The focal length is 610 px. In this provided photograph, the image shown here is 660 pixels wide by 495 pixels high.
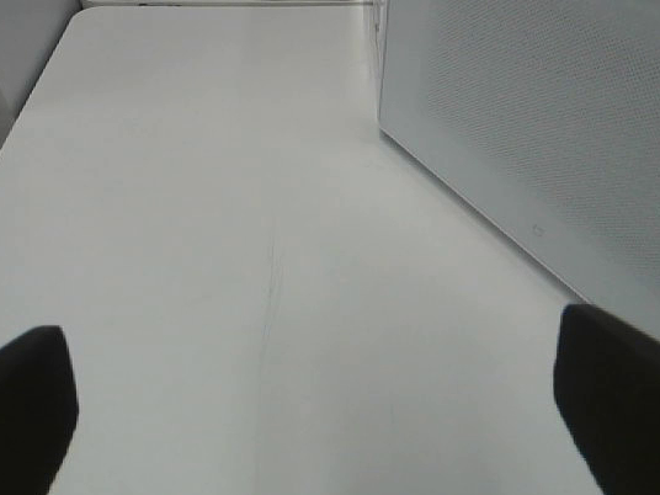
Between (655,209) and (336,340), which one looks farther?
(336,340)

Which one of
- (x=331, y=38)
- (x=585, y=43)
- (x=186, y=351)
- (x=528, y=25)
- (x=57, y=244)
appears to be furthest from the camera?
(x=331, y=38)

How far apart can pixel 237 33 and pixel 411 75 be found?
0.275 m

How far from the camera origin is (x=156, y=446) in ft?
1.237

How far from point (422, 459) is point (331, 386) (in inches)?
2.80

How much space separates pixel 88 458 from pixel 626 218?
0.351 metres

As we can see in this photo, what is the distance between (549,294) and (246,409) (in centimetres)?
22.7

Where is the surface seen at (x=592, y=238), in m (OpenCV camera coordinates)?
(0.168, -0.006, 0.396)

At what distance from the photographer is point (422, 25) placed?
435 millimetres

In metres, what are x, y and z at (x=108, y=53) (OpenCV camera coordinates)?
(-0.238, -0.209, 0.642)

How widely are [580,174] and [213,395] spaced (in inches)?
10.62

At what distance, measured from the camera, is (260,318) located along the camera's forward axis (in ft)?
1.423

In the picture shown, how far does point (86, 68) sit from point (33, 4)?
8.3 centimetres

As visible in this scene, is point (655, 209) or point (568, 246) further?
point (568, 246)

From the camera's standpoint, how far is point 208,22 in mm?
680

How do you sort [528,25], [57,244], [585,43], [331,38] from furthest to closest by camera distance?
[331,38] → [57,244] → [528,25] → [585,43]

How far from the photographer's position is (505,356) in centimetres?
41.4

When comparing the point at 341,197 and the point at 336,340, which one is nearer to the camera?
the point at 336,340

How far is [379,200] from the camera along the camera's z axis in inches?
19.86

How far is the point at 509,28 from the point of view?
0.370 m

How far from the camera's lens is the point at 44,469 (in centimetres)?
11.0

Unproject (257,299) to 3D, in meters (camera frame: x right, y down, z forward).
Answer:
(-0.052, 0.038, 0.443)

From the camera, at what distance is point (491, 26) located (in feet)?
1.247
